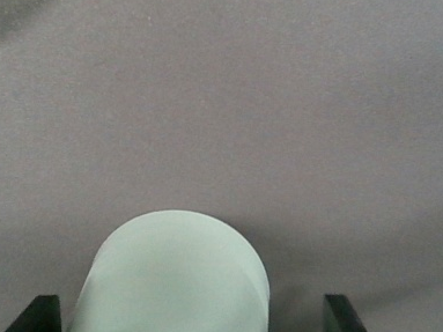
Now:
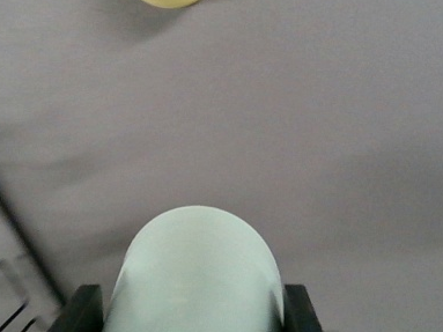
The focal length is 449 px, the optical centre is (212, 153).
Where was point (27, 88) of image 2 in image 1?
out of view
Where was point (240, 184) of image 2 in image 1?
hidden
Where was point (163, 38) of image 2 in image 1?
[10, 48]
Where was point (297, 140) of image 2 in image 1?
[261, 224]
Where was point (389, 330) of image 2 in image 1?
out of view
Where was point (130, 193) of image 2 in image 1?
out of view
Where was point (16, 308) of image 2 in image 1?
out of view
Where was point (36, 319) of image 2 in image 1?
out of view
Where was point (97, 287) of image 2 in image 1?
on the gripper
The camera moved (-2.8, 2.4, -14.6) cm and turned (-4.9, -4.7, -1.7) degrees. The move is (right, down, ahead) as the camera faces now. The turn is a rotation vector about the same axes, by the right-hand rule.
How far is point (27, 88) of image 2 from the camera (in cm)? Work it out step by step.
Match in image 1: out of view, so can't triangulate
Estimated depth ≈ 34.1 cm
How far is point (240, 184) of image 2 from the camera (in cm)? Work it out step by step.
Match in image 1: hidden, so can't triangulate
Estimated depth ≈ 34.6 cm
